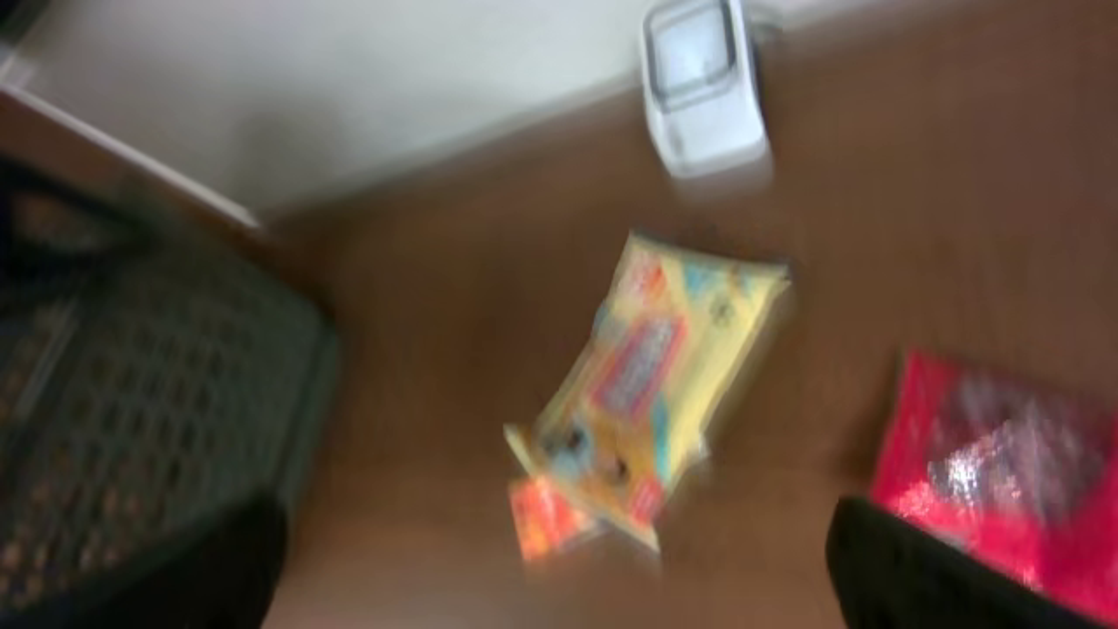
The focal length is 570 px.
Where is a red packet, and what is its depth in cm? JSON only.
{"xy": [552, 523], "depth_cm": 43.4}
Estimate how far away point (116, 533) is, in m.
0.48
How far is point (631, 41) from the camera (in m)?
0.57
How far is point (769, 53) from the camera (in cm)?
55.3
